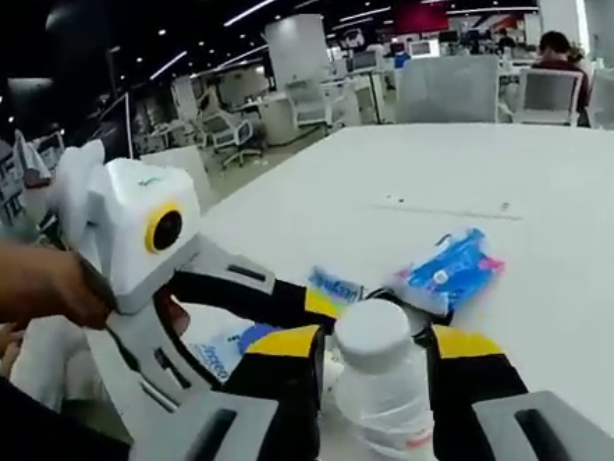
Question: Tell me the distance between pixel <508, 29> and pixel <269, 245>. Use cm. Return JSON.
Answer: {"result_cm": 663.9}

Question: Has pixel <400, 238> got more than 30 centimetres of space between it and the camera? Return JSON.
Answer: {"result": true}

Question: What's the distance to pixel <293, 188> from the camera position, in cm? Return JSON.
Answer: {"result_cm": 77.0}

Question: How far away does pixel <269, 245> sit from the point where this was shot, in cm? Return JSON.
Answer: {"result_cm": 55.9}

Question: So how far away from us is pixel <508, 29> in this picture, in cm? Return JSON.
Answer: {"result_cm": 389.8}

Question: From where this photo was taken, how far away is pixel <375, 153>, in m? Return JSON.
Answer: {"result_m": 0.840}

